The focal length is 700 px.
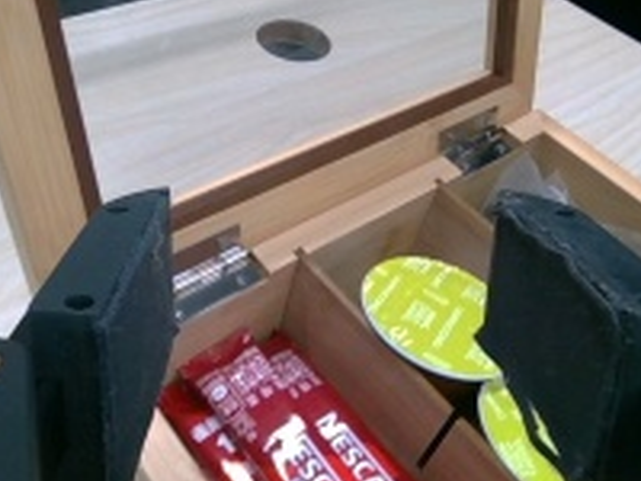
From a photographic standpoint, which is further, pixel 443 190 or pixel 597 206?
pixel 597 206

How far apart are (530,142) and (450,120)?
0.045 meters

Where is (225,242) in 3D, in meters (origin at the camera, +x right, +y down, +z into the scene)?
(-0.030, 0.000, 0.220)

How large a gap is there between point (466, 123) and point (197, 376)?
5.90 inches

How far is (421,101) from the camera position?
27.2 centimetres

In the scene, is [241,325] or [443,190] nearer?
[241,325]

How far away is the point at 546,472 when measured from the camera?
0.192m

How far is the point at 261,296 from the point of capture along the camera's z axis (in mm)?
227

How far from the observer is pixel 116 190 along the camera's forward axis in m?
0.196

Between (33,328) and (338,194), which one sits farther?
(338,194)

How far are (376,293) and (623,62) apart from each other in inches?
15.15

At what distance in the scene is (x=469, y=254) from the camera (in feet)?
0.863

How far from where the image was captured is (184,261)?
21.2 cm

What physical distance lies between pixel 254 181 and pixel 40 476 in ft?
0.560

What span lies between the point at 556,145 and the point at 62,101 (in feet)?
0.696

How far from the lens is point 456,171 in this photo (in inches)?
10.76

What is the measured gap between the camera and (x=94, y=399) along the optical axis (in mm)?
76

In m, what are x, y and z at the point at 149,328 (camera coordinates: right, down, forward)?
(-0.023, 0.012, 0.092)

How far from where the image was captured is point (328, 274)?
245 millimetres

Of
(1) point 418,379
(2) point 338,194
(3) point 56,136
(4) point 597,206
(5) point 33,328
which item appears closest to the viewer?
(5) point 33,328

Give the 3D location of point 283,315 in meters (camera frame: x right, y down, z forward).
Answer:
(-0.013, 0.026, 0.245)

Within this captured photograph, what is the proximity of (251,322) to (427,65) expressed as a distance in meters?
0.121

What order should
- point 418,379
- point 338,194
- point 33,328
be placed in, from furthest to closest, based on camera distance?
point 338,194, point 418,379, point 33,328
